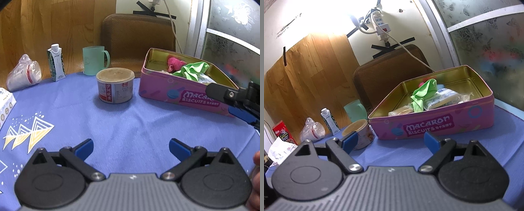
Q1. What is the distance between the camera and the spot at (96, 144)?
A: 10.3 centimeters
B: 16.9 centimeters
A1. B: 16.9 centimeters

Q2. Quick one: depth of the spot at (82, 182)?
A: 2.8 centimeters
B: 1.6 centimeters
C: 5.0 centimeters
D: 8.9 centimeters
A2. C: 5.0 centimeters

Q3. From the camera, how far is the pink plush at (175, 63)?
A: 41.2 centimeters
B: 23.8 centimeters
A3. A: 41.2 centimeters

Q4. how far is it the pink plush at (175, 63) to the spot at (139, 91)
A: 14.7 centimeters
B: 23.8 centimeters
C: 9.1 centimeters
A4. B: 23.8 centimeters

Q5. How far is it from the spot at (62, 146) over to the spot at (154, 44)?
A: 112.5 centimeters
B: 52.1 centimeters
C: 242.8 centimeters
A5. B: 52.1 centimeters

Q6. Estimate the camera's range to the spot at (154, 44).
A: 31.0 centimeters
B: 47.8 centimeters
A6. B: 47.8 centimeters

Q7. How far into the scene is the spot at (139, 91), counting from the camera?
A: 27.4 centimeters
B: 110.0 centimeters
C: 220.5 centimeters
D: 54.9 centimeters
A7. A: 27.4 centimeters

